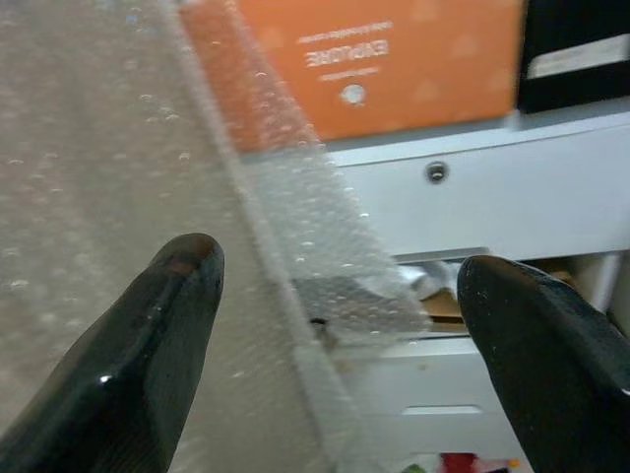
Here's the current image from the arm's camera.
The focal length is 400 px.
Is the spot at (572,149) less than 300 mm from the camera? No
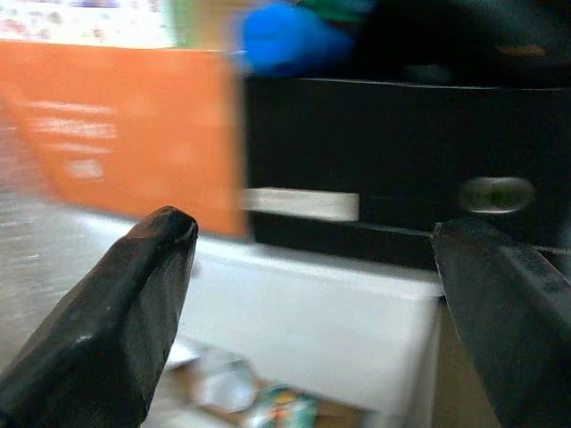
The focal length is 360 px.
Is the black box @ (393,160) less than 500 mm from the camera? Yes
